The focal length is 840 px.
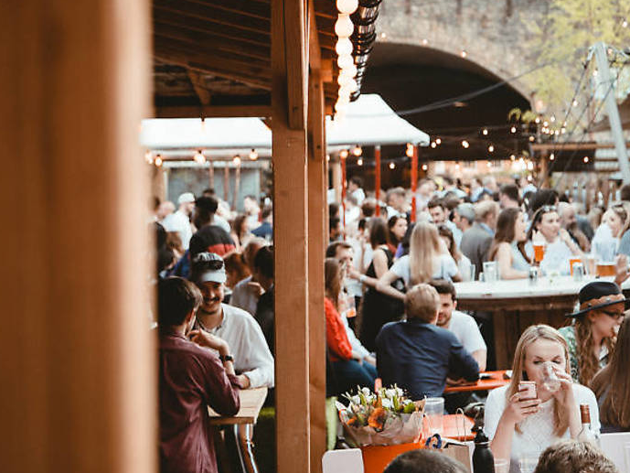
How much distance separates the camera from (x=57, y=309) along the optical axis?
36 cm

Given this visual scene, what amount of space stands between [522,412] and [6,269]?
303 cm

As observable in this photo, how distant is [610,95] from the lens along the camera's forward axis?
11929 mm

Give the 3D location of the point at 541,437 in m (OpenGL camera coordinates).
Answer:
(0.92, -0.82, -3.40)

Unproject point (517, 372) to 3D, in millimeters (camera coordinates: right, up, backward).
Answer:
(847, -568, -3488)

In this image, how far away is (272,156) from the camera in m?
3.22

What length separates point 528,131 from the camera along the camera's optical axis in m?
23.3

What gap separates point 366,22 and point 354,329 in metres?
5.15

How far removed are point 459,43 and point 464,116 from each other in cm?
618

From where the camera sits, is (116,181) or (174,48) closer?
(116,181)

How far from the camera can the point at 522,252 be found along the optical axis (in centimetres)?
809

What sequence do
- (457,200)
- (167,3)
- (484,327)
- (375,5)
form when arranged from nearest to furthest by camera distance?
(375,5)
(167,3)
(484,327)
(457,200)

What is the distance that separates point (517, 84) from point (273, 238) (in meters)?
18.4

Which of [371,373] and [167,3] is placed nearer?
[167,3]

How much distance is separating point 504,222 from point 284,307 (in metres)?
4.62

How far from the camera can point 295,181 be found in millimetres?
3190

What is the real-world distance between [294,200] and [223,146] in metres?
6.04

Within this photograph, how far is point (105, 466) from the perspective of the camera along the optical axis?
0.37 m

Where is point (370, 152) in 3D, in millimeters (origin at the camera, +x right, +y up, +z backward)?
(1757, 2650, -26293)

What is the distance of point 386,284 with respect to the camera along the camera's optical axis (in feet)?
24.2

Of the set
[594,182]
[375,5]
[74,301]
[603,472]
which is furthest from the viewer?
[594,182]

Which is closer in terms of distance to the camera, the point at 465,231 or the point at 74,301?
the point at 74,301

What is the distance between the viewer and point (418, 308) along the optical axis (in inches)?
190
